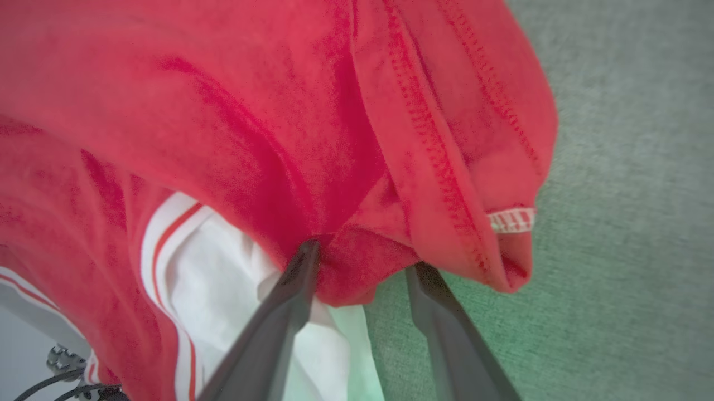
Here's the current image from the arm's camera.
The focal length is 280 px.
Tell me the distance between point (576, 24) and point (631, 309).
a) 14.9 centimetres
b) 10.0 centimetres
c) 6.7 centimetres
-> b)
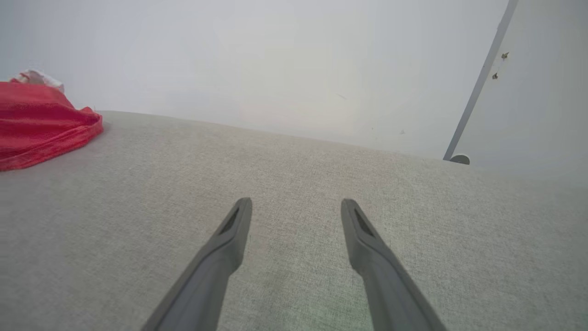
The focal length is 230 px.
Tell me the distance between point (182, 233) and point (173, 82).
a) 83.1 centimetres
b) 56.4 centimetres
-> b)
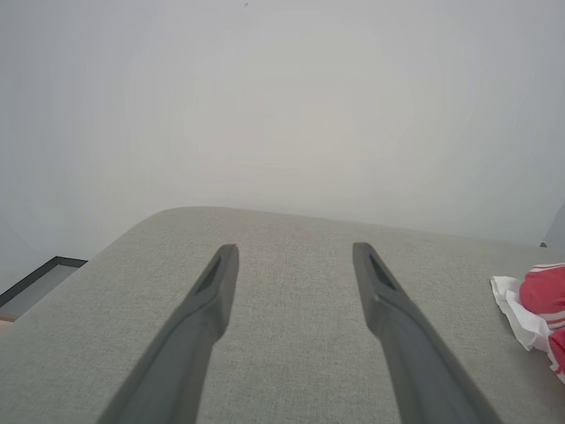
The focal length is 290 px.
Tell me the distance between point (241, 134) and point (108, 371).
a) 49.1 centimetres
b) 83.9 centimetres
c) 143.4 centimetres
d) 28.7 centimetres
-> a)
